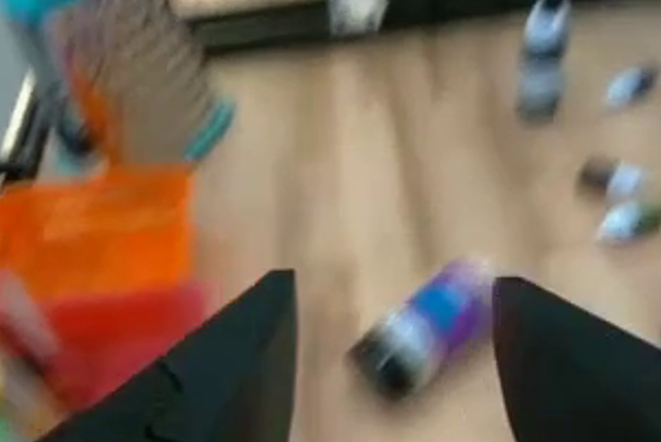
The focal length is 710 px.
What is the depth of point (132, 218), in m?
0.559
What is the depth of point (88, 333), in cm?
48.0
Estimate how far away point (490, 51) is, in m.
0.670
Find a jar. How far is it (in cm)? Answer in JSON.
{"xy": [422, 324], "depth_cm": 43.4}
